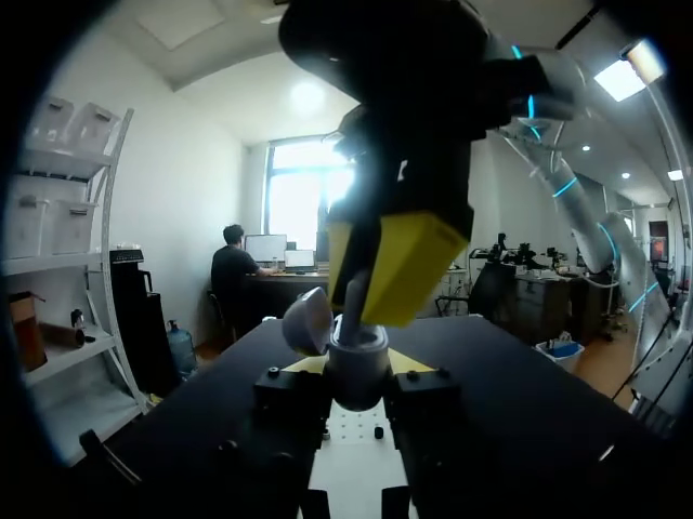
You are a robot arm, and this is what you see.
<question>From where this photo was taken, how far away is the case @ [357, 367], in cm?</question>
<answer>8.1</answer>
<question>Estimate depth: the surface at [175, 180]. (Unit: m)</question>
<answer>1.499</answer>
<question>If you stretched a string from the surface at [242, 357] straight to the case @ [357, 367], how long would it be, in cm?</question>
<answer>42.2</answer>
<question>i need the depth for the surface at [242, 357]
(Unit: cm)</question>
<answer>39.7</answer>
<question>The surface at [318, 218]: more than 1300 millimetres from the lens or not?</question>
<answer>yep</answer>
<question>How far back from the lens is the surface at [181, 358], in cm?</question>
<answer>118.8</answer>
